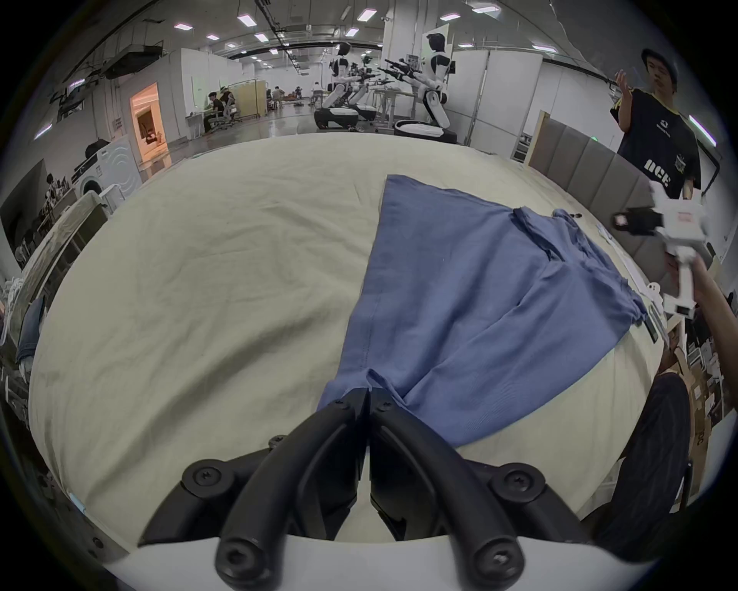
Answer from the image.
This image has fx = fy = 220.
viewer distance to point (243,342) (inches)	7
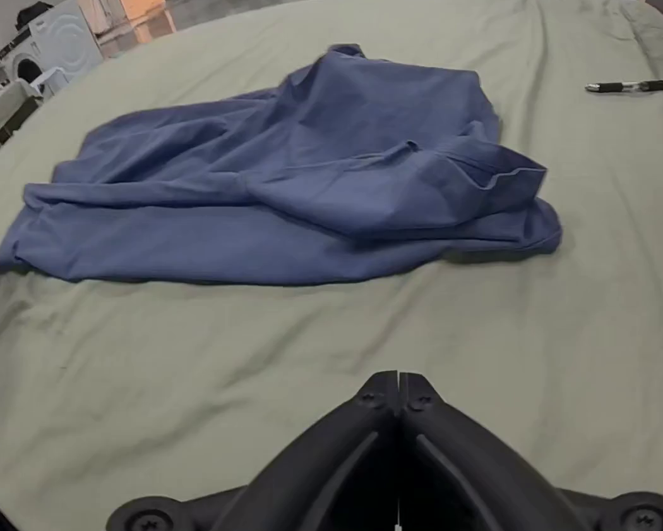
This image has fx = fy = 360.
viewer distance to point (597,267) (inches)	8
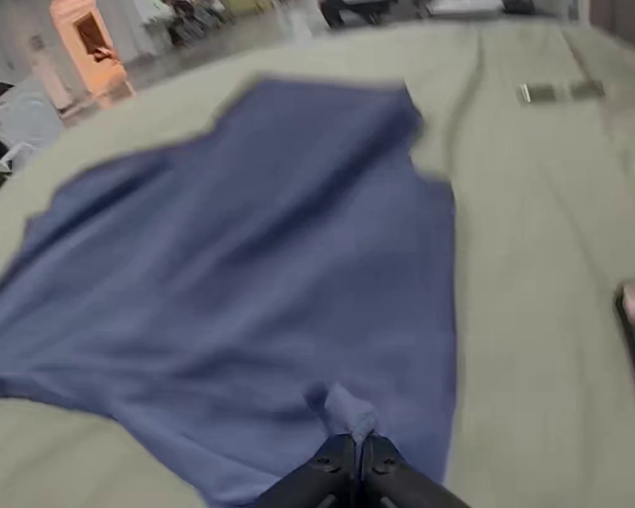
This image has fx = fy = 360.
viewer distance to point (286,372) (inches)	7
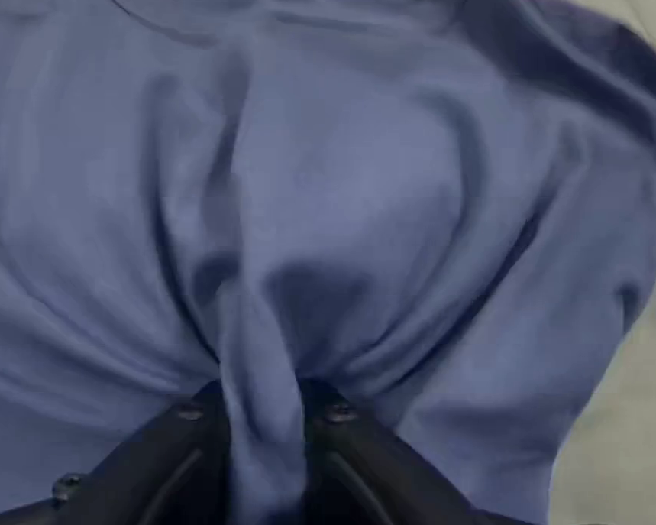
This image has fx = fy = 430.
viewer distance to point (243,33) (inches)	7
